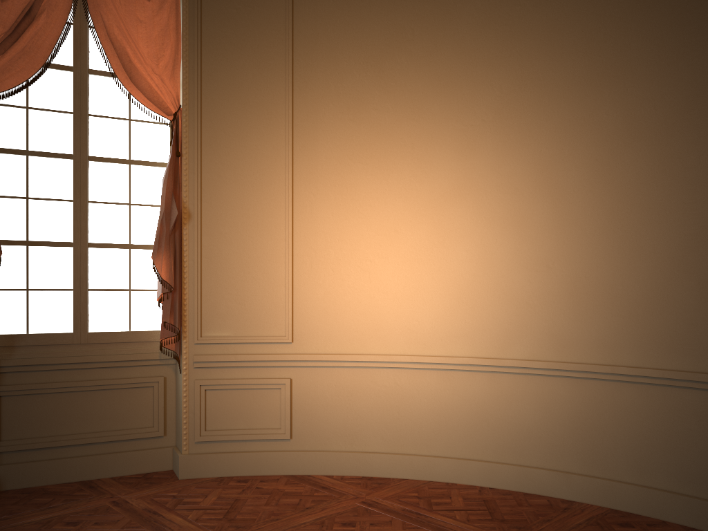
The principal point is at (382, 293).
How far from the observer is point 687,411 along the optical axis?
11.6 ft

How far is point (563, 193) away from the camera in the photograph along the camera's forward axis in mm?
4009

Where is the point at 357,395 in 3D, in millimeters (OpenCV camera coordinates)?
(-185, 749, 4500)

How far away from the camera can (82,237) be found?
4.36 metres

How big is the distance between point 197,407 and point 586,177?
311cm

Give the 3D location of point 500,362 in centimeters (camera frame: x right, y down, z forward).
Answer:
(80, 47, 416)

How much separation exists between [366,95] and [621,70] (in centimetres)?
175

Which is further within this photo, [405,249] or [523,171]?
[405,249]

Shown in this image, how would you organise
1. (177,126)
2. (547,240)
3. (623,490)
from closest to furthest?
(623,490) → (547,240) → (177,126)

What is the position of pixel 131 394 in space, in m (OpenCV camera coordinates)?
(-1.85, 0.74, 4.52)

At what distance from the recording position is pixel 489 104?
4.24m

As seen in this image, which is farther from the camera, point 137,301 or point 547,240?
point 137,301

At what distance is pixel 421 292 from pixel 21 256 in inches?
109

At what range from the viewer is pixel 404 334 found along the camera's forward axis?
4.44m

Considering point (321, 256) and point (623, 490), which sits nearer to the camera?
point (623, 490)

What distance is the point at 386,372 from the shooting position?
176 inches

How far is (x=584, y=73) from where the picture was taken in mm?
3929

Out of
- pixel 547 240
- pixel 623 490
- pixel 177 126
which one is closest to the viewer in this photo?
pixel 623 490

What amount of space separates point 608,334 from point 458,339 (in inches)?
39.4

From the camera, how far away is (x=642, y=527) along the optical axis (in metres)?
3.49

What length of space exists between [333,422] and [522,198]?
2.09m

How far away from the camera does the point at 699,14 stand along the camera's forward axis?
11.5 feet

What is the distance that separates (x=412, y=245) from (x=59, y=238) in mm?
2486
